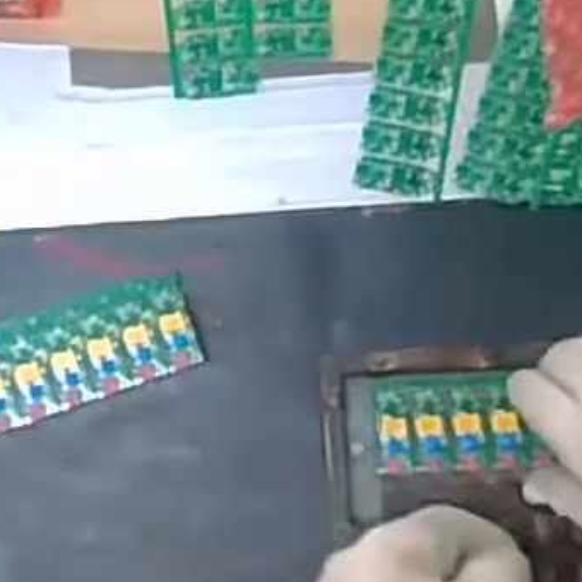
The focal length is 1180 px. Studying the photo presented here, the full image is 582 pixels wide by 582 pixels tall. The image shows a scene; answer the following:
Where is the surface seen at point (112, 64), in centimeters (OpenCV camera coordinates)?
(-10.1, -12.8, 65.6)

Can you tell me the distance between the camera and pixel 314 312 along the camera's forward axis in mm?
652

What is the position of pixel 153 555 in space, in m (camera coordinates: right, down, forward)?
(-0.074, 0.141, 0.645)

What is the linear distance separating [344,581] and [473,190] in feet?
0.740

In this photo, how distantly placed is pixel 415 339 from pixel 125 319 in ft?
0.517

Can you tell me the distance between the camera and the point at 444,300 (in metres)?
0.652

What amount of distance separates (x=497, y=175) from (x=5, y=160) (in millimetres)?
270

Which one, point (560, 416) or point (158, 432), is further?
point (158, 432)

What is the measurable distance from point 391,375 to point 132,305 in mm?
146

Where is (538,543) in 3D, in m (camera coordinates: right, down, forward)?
(0.131, 0.134, 0.652)

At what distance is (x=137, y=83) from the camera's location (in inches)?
25.80

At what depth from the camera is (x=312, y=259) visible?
65.2cm

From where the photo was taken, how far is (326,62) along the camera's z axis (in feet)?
2.145

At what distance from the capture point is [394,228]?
65.1cm

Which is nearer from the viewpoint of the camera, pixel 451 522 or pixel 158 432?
pixel 451 522

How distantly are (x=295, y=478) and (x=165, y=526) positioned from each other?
0.074 metres

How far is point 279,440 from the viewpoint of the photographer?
0.648 meters

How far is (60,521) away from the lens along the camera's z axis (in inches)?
25.39

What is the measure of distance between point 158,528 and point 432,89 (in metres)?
0.281

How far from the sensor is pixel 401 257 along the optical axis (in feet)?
2.140
